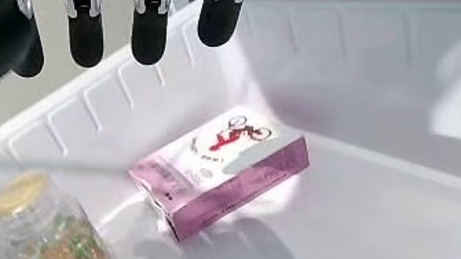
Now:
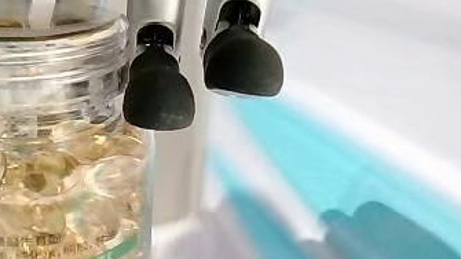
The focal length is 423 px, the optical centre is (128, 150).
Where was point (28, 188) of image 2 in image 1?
moved
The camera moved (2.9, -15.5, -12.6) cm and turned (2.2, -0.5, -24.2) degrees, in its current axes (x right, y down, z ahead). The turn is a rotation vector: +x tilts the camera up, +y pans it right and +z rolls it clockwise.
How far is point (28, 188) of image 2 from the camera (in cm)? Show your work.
Match in image 1: it moved, so can't triangulate
Estimated depth ≈ 8.8 cm
